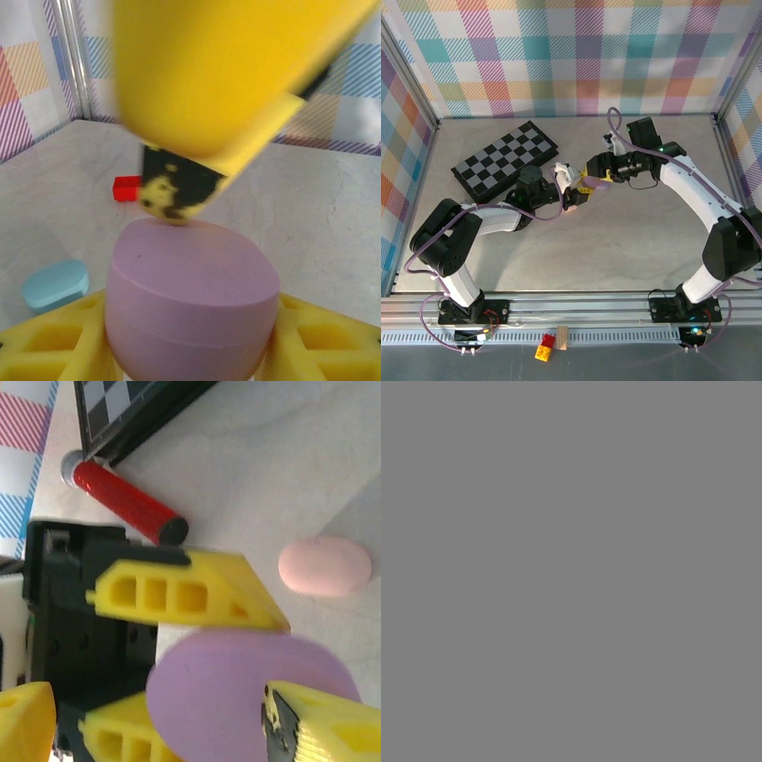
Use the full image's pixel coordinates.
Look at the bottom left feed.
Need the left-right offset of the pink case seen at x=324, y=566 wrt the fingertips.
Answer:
Right by 12 centimetres.
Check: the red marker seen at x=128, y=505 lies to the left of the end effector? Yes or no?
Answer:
Yes.
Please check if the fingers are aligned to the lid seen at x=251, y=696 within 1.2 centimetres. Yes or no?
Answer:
No.
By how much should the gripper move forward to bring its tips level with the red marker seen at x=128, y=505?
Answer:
32 centimetres.
